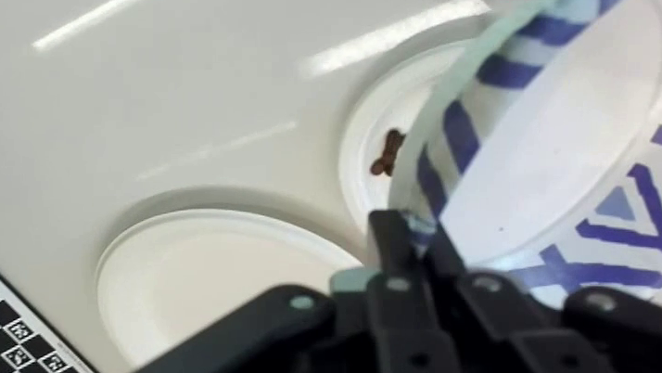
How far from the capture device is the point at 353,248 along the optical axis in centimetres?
40.2

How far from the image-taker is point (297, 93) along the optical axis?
0.345 metres

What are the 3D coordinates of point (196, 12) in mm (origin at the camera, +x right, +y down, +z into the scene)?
(-66, -85, 327)

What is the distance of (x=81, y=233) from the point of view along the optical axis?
1.443 ft

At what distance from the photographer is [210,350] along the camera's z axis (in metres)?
0.106

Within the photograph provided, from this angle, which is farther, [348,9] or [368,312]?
[348,9]

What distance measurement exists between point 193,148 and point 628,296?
0.287 meters

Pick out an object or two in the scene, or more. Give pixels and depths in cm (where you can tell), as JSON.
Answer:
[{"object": "bowl", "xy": [605, 123]}, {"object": "counter", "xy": [179, 86], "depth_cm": 35.5}, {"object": "small plate", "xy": [405, 86], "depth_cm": 32.3}]

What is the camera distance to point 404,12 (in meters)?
0.309

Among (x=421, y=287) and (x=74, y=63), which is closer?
(x=421, y=287)

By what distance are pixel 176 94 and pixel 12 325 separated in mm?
270

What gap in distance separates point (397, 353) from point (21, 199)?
1.285 ft

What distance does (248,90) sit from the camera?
0.348 metres

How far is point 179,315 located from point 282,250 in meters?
0.111

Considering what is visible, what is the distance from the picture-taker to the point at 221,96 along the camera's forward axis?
0.354m

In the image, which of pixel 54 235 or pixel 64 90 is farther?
pixel 54 235

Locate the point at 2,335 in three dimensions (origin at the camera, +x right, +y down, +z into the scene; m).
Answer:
(-0.255, 0.116, 0.509)

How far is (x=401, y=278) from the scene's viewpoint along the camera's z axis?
13.3 centimetres
